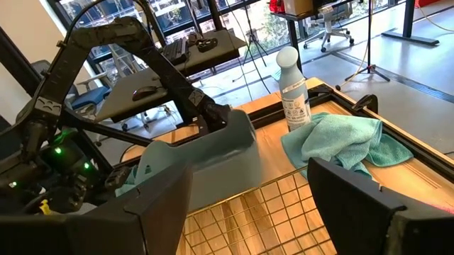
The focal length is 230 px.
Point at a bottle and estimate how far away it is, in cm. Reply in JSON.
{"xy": [292, 89], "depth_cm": 49.7}
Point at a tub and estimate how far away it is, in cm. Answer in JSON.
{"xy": [206, 159], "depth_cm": 63.5}
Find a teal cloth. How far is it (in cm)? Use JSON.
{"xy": [343, 138], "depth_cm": 46.2}
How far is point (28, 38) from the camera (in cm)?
282.1
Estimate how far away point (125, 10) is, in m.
3.127
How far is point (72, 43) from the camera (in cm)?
43.5
